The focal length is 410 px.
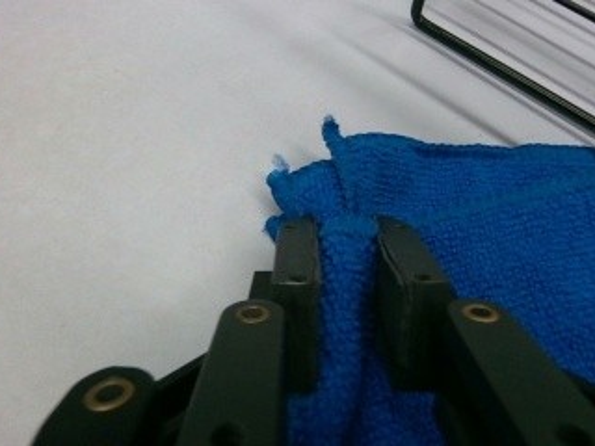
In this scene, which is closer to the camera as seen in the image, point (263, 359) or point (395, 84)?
point (263, 359)

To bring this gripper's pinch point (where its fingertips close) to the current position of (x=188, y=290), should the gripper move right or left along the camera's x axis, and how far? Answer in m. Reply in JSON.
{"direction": "left", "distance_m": 0.042}

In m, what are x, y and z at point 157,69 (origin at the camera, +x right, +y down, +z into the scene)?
(-0.050, -0.054, 0.143)

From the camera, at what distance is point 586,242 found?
98 mm

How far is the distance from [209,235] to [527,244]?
0.085m

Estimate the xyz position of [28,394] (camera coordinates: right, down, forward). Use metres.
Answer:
(-0.065, 0.042, 0.099)

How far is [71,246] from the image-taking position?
115 millimetres

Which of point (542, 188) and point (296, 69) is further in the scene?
point (296, 69)

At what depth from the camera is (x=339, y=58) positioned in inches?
5.93

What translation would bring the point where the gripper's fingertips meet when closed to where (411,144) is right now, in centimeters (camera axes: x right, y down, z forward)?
(1.9, -2.8, -0.4)

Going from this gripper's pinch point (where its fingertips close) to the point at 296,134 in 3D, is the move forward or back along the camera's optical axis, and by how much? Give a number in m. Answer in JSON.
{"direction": "forward", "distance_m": 0.023}

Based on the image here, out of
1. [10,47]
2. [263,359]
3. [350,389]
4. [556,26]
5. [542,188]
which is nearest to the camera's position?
[263,359]

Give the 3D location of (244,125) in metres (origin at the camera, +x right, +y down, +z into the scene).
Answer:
(-0.018, -0.033, 0.136)

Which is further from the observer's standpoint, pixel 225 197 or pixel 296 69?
pixel 296 69

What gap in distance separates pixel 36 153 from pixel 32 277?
0.135ft

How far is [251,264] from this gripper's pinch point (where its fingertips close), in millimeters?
26

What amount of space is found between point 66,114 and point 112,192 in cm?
3.5

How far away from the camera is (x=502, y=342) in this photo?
0.190 feet

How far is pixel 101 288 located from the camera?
4.35 inches

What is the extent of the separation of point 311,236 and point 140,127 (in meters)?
0.079

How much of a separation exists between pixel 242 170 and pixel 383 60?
0.233 ft

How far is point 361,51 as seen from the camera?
0.153 metres

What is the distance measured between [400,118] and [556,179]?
5.4 cm

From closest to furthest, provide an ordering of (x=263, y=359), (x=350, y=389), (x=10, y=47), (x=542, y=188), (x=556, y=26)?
(x=263, y=359), (x=350, y=389), (x=542, y=188), (x=10, y=47), (x=556, y=26)

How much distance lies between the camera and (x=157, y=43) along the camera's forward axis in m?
0.149

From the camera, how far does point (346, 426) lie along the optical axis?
0.250ft

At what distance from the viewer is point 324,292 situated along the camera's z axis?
81 millimetres
